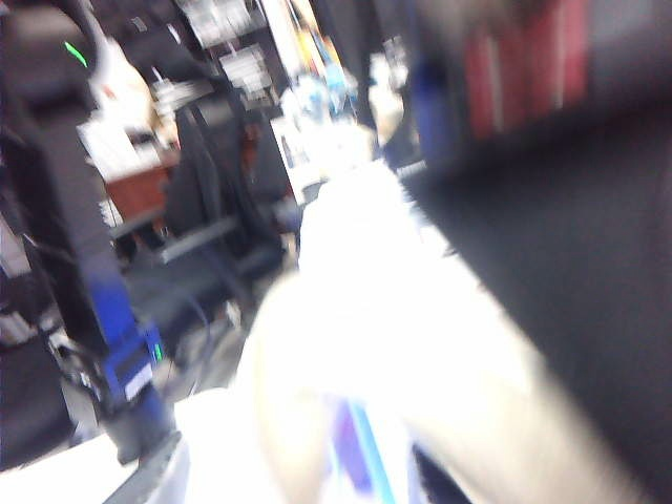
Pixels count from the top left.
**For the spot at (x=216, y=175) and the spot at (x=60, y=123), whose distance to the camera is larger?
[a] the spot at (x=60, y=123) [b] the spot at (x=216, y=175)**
[b]

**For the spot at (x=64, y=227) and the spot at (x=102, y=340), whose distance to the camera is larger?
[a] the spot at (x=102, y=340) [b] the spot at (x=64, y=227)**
[a]

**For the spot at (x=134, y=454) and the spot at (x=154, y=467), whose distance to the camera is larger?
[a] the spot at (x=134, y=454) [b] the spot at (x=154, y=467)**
[a]

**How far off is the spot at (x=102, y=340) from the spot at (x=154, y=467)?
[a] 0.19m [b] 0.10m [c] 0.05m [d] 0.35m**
[d]

